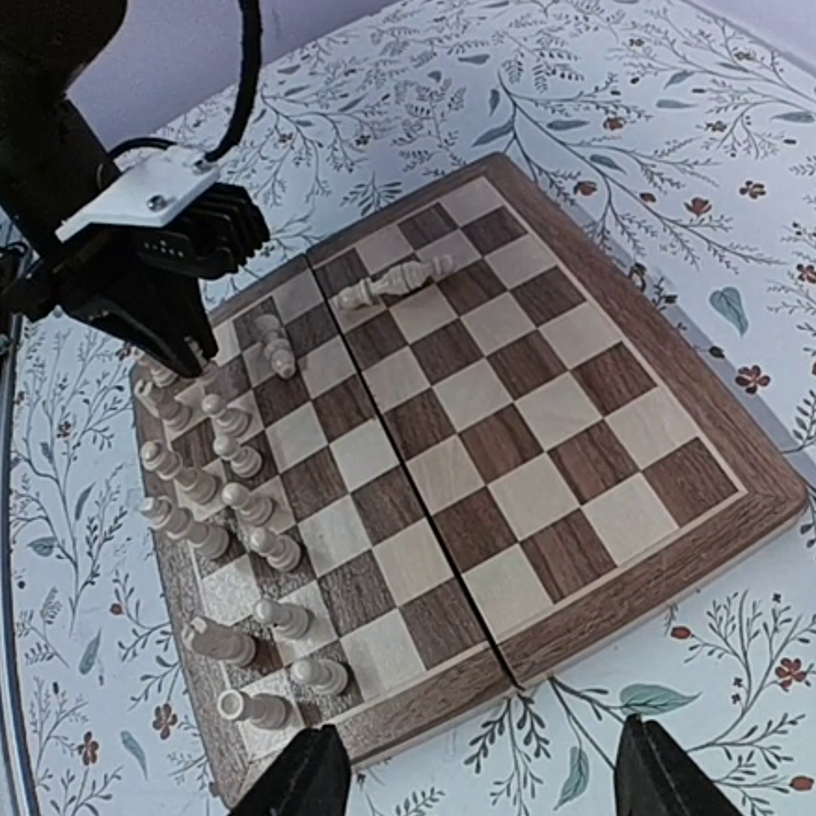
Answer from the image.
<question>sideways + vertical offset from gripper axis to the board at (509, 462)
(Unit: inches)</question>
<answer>Shift 0.7 inches right and 1.7 inches down.</answer>
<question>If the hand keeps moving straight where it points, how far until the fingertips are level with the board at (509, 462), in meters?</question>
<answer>Around 0.184 meters to go.</answer>
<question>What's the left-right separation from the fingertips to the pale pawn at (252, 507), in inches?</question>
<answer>4.0 inches left or so.</answer>
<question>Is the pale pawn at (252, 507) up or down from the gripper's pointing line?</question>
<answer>Move the gripper down.</answer>
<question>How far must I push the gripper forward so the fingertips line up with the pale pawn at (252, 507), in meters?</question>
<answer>0.185 meters more.</answer>
